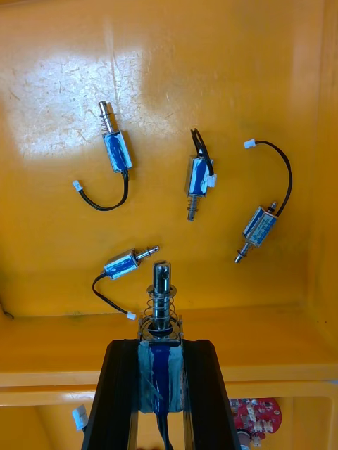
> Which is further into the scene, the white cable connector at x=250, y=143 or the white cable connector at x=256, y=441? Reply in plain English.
As for the white cable connector at x=250, y=143 and the white cable connector at x=256, y=441, the farther away is the white cable connector at x=256, y=441.
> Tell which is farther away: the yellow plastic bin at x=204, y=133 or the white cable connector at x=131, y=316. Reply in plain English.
Comparing how far the yellow plastic bin at x=204, y=133 and the white cable connector at x=131, y=316 are from the camera, the farther is the white cable connector.
